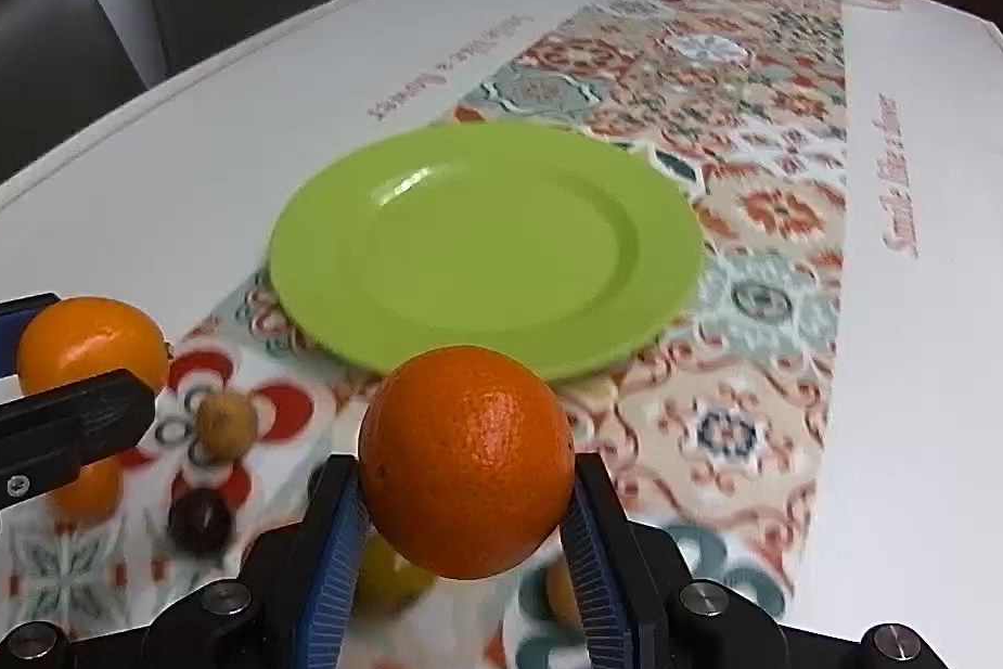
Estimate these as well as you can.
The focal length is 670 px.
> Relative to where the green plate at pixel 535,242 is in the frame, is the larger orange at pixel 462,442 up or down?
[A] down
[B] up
A
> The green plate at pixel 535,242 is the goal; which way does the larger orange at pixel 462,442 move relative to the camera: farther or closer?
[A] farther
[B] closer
A
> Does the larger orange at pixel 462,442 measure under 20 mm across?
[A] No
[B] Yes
A
